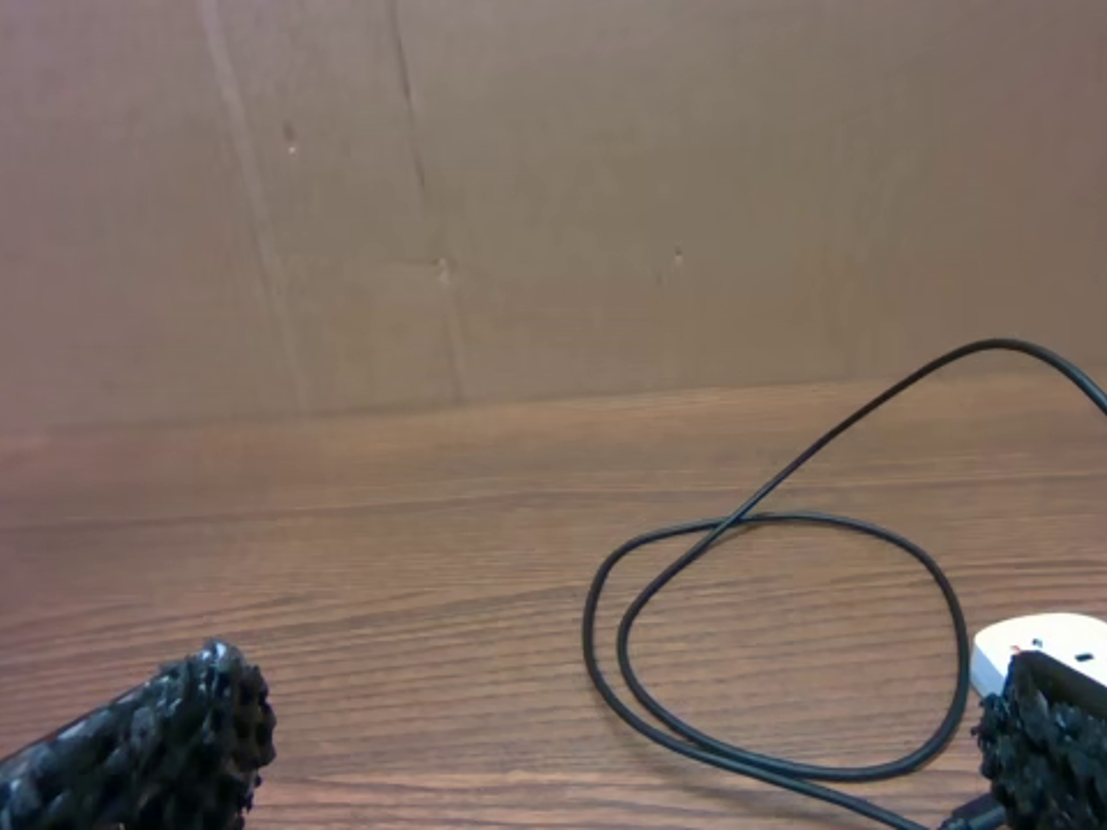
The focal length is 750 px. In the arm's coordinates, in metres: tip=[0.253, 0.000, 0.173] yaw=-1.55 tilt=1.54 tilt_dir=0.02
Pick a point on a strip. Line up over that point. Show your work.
Strip: pixel (1073, 635)
Where the gripper would land: below the image
Gap right in the image ≈ 0.170 m
Gap up in the image ≈ 0.168 m
Image right, in the arm's axes = (cos(yaw), sin(yaw)) = (cos(-1.55), sin(-1.55)) = (0.021, -1.000)
Image up, in the arm's axes = (-sin(yaw), cos(yaw)) = (1.000, 0.021)
Move = gap right * image right + gap up * image up = 0.170 * (0.021, -1.000) + 0.168 * (1.000, 0.021) = (0.172, -0.166) m
Target = tip + move = (0.253, 0.000) + (0.172, -0.166) = (0.425, -0.166) m
Distance to move = sqrt(0.172^2 + (-0.166)^2) = 0.239 m
Lined up before moving (within 0.02 m)? 0.239 >= 0.02, so no
